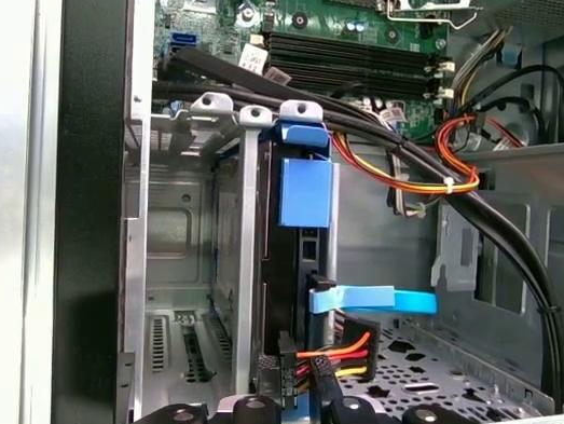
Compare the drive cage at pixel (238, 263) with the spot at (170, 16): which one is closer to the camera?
drive cage at pixel (238, 263)
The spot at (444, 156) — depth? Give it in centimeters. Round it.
30
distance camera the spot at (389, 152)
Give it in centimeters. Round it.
27
